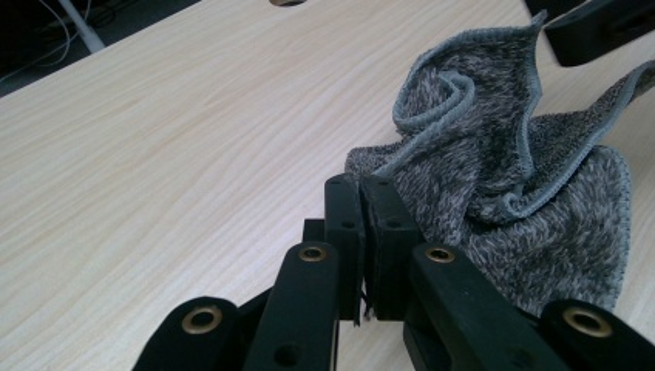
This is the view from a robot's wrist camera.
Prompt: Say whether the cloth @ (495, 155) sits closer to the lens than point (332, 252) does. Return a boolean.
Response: False

